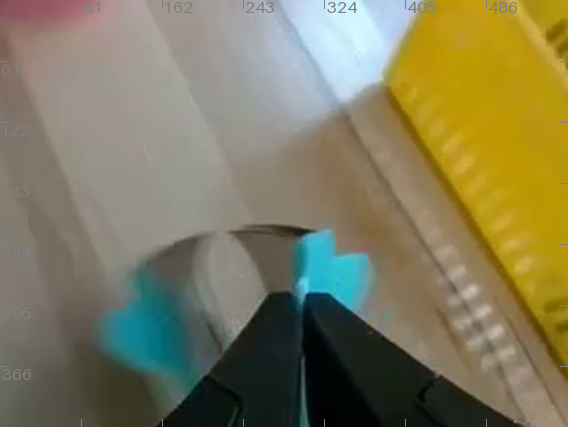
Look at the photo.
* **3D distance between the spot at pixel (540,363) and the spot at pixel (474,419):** 148 millimeters
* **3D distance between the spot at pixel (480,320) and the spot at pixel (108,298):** 110 millimeters
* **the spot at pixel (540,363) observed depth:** 200 millimeters
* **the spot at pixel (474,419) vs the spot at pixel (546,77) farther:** The spot at pixel (546,77)
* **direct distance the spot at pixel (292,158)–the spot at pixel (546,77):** 70 millimeters
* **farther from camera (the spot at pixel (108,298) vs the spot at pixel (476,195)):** The spot at pixel (476,195)
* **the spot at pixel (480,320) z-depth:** 196 millimeters
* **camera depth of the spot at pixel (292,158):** 189 millimeters
